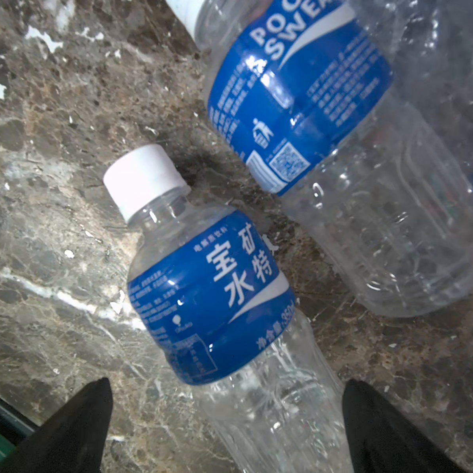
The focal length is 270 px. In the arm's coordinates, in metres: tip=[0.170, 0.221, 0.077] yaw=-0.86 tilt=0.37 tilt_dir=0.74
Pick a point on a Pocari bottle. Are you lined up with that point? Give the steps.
Pocari bottle: pixel (211, 294)
Spot straight below the gripper: (222, 387)
Gap right in the image ≈ -0.004 m
Gap up in the image ≈ 0.034 m
Image right, in the arm's axes = (cos(yaw), sin(yaw)) = (cos(-0.86), sin(-0.86)) = (0.652, -0.758)
Image up, in the arm's axes = (-sin(yaw), cos(yaw)) = (0.758, 0.652)
Move = gap right × image right + gap up × image up = -0.004 × (0.652, -0.758) + 0.034 × (0.758, 0.652) = (0.023, 0.025) m
Target = tip + move = (0.170, 0.221) + (0.023, 0.025) = (0.193, 0.246) m
Length of the move = √(0.023² + 0.025²) = 0.034 m
Lined up (within 0.02 m)? 0.034 ≥ 0.02, so no
